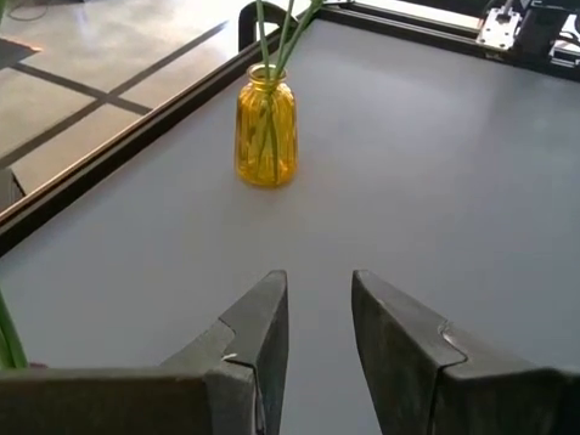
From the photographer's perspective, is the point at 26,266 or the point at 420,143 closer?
the point at 26,266

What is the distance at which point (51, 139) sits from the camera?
1.742 metres

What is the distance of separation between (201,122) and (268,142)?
0.473ft

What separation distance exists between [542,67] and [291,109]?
47.9cm

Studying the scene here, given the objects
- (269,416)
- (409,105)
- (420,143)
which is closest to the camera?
(269,416)

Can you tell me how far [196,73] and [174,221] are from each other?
203.8 cm

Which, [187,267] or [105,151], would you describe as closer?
[187,267]

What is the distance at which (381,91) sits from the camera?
0.551 m

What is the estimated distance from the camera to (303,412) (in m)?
0.261

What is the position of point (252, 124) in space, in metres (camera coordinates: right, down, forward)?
(-0.035, -0.086, 0.365)

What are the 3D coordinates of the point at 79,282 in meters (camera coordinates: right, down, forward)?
(-0.172, 0.053, 0.318)

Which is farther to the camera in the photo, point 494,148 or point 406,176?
point 494,148

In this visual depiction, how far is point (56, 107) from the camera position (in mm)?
1912

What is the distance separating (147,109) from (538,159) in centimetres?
183.2

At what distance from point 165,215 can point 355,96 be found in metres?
0.312

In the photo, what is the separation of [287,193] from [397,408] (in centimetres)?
33.3

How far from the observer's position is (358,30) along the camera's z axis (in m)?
0.691

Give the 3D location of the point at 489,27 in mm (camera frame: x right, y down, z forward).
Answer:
(346, -330, 686)

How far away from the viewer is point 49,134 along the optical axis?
176.8 centimetres

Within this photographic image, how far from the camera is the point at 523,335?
1.010ft

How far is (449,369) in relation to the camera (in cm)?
5.8

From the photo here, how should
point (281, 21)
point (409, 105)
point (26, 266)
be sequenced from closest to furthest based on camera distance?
point (26, 266), point (409, 105), point (281, 21)

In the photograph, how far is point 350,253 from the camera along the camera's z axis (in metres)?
0.354
